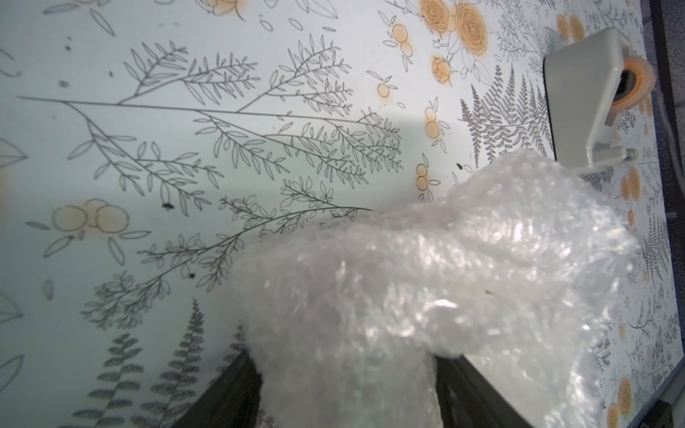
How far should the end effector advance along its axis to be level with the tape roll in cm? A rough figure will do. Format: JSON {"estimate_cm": 17}
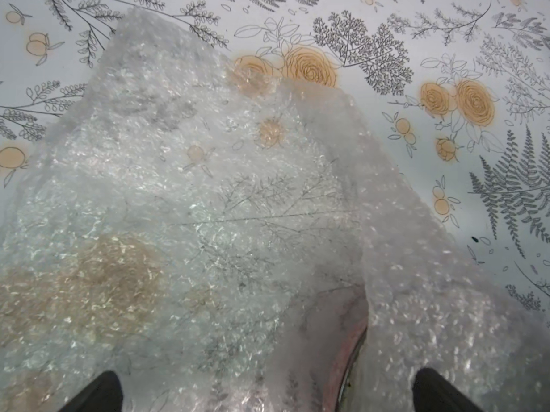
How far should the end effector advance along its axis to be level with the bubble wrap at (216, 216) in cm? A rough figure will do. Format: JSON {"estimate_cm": 9}
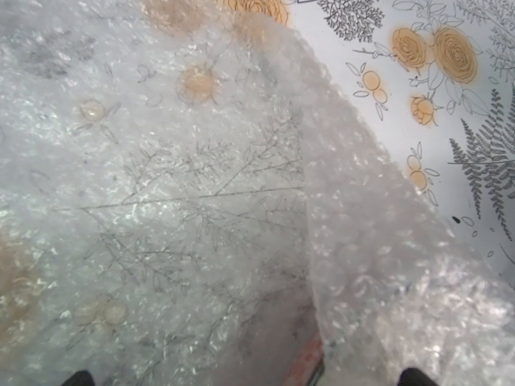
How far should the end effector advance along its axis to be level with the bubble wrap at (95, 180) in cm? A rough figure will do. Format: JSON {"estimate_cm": 5}
